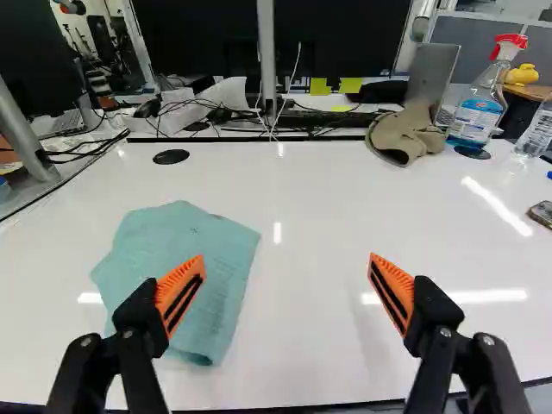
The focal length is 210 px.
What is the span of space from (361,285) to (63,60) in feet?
3.378

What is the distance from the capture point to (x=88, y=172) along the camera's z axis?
0.452 metres

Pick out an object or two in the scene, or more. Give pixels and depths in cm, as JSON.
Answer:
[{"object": "table", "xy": [302, 336], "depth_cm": 21.3}]

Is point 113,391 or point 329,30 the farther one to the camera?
point 329,30

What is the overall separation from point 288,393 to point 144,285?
15.2cm

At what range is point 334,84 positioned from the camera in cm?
69.4

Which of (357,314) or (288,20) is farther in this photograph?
(288,20)

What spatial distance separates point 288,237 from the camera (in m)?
0.324

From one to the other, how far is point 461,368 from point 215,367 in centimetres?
19.0

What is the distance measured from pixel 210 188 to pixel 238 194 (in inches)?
2.59

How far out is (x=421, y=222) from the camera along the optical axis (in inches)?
13.90

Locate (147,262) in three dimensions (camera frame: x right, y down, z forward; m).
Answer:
(-0.168, 0.059, 0.251)

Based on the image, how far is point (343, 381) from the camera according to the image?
0.602 ft

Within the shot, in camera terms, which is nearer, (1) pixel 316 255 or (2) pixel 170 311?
(2) pixel 170 311

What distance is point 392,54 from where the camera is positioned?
0.638 meters

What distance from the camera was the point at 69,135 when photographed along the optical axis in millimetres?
743

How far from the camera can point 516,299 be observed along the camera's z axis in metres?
0.245

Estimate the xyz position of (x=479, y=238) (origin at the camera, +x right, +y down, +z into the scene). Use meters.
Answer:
(0.315, 0.038, 0.324)
